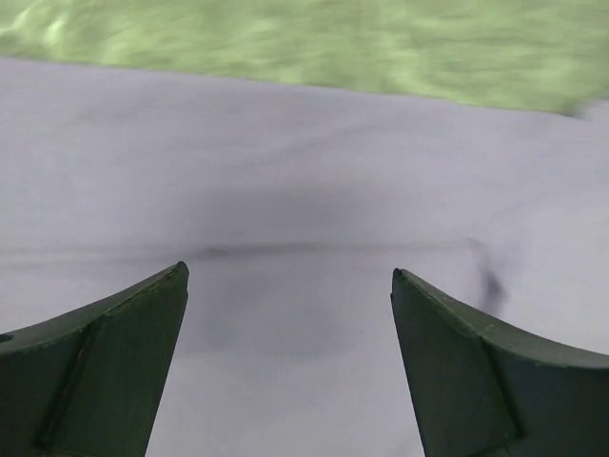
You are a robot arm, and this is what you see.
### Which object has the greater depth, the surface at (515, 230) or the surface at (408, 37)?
the surface at (515, 230)

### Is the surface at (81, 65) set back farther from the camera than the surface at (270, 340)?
no

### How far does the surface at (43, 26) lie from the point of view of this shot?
0.212m

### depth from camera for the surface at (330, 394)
0.283m

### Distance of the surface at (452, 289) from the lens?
0.323m

